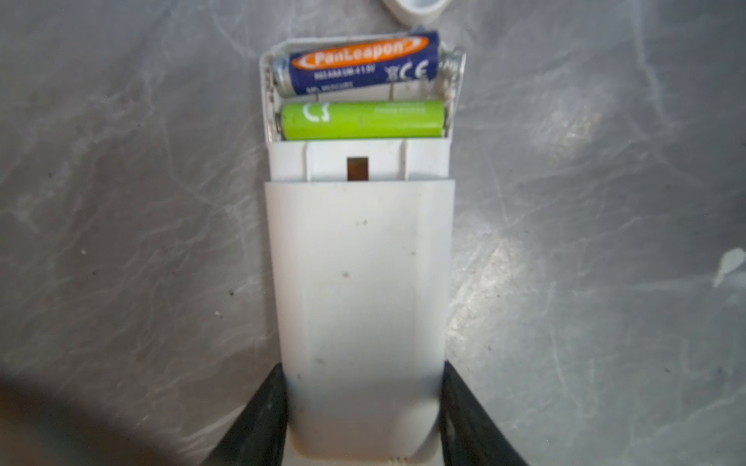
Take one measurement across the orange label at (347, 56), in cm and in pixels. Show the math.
True span ≈ 3.5 cm
Edge pixels: (293, 65), (428, 43)
Apparent span = sqrt((428 - 293)^2 + (65 - 43)^2) = 137 px
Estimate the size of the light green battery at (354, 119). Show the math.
True span ≈ 4.4 cm
Edge pixels: (280, 121), (444, 118)
Apparent span = sqrt((444 - 280)^2 + (121 - 118)^2) = 164 px
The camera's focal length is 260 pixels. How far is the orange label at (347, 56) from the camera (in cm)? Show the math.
Depth = focal length * true span / apparent span = 260 * 3.5 / 137 = 6.6 cm
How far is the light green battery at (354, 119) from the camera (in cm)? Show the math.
Depth = focal length * true span / apparent span = 260 * 4.4 / 164 = 7.0 cm
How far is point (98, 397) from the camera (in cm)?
10.8
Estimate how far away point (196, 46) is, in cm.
8.1
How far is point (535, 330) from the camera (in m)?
0.096
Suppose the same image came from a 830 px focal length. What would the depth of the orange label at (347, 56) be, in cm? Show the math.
Depth = focal length * true span / apparent span = 830 * 3.5 / 137 = 21.2 cm
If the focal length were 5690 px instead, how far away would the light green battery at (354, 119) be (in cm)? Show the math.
Depth = focal length * true span / apparent span = 5690 * 4.4 / 164 = 152.7 cm
